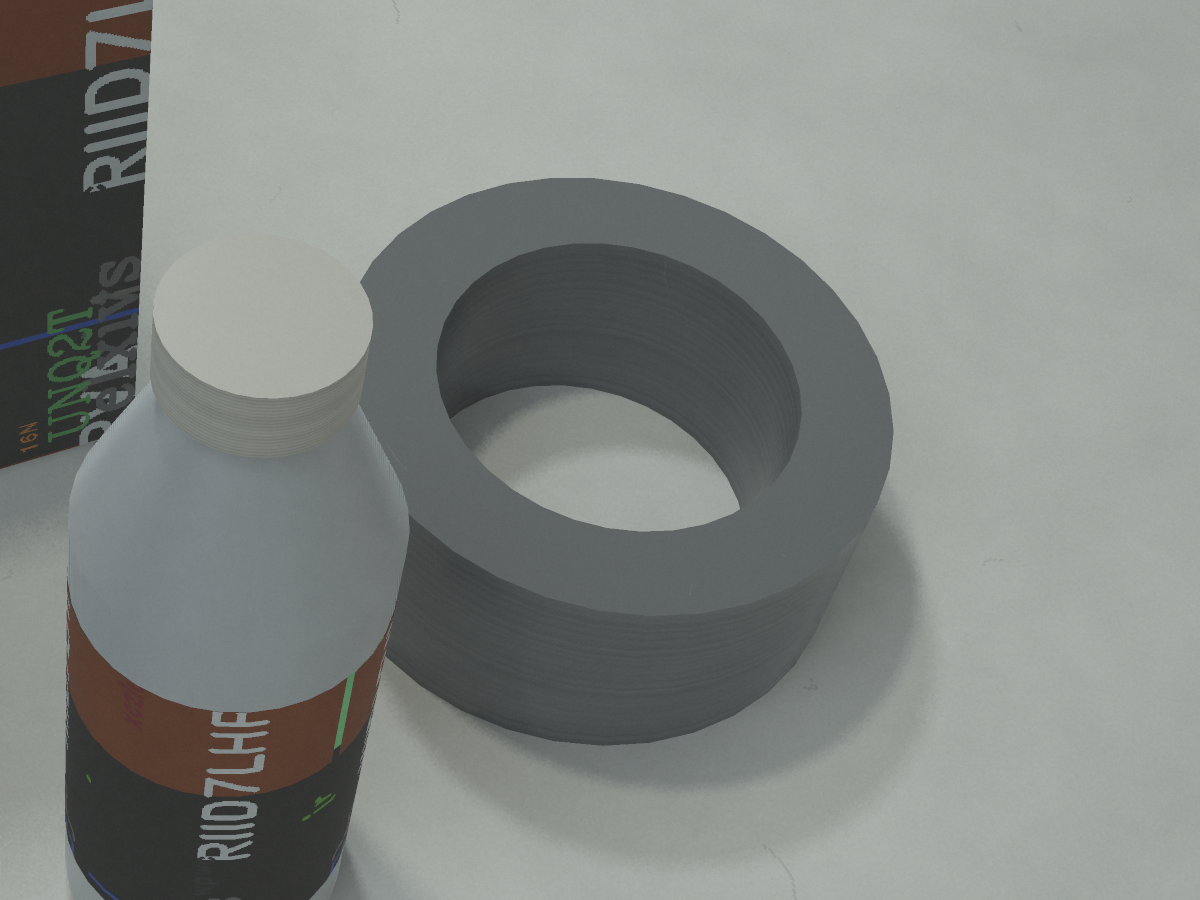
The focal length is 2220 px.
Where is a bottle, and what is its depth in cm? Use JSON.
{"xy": [230, 589], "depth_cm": 31.9}
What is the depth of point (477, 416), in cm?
50.2
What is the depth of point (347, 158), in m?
0.544
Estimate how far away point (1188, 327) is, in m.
0.564
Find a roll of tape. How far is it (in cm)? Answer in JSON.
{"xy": [662, 343], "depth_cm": 49.6}
